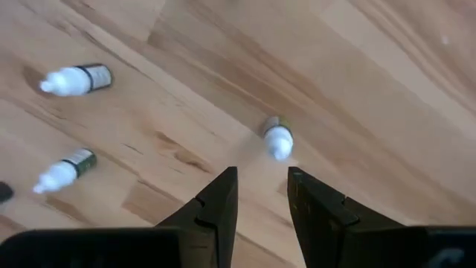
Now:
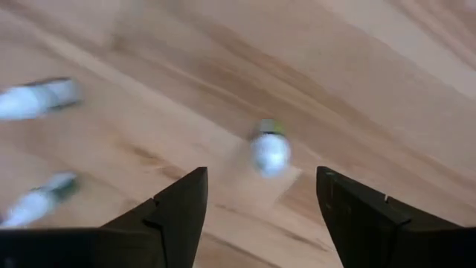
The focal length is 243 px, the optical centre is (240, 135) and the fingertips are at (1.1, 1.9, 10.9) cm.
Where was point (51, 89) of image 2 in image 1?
[90, 73]
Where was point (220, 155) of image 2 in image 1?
[231, 143]
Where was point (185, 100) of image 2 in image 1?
[206, 94]
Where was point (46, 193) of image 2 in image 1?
[69, 166]
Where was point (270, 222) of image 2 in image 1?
[268, 209]
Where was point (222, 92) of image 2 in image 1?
[239, 89]
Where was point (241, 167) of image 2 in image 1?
[248, 157]
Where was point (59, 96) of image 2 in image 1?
[94, 79]
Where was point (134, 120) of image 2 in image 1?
[158, 107]
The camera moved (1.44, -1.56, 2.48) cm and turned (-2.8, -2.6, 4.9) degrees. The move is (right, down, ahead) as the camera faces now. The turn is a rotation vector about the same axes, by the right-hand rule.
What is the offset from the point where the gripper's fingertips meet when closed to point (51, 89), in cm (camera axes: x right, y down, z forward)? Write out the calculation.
In image 1: (90, 73)
Lens distortion: small
Corrected for the turn = (90, 73) rotated by (2.8, 2.6, -4.9) degrees = (98, 75)
Parallax in x = 98 − 51 = 47 px
Pixels from centre = 98 − 240 = -142 px
Depth = (focal length × move right − pixels from centre × move ahead) ÷ parallax = (243 × 1.44 − (-142) × 2.48) ÷ 47 = (349.92 − (-352.16)) ÷ 47 = 702.08 ÷ 47 = 14.9 cm
Right of the camera ≈ -11.8 cm
Down from the camera ≈ -2.8 cm
From the fingertips = (right, down, depth) − fingertips = (-11.8, -2.8, 14.9) − (1.1, 1.9, 10.9) = (-12.9, -4.7, 4.0) cm
Would the fingertips close on that exact spot? no
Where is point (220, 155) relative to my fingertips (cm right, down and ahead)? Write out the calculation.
In image 1: (231, 143)
Lens distortion: small
Corrected for the turn = (231, 143) rotated by (2.8, 2.6, -4.9) degrees = (242, 131)
Parallax in y = 131 − 155 = -24 px
Pixels from centre = 131 − 135 = -4 px
Depth = (focal length × move down − pixels from centre × move ahead) ÷ parallax = (243 × (-1.56) − (-4) × 2.48) ÷ (-24) = (-379.08 − (-9.92)) ÷ (-24) = -369.16 ÷ (-24) = 15.4 cm
Right of the camera = (x − centre x) × depth ÷ focal length = (220 − 240) × 15.4 ÷ 243 = -1.3 cm
Down from the camera = (y − centre y) × depth ÷ focal length = (155 − 135) × 15.4 ÷ 243 = 1.3 cm
From the fingertips = (right, down, depth) − fingertips = (-1.3, 1.3, 15.4) − (1.1, 1.9, 10.9) = (-2.4, -0.6, 4.5) cm
Would the fingertips close on that exact spot? no
